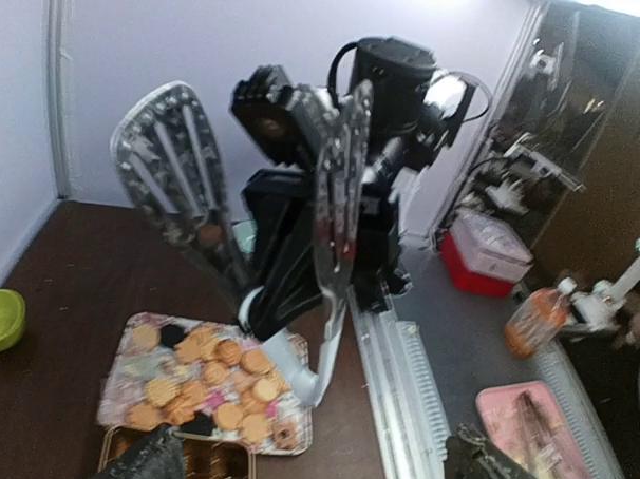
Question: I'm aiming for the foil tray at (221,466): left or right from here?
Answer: From what I can see, left.

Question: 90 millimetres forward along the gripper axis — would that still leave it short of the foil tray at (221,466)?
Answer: Yes

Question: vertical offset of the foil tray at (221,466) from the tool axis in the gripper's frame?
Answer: You'd move 310 millimetres down.

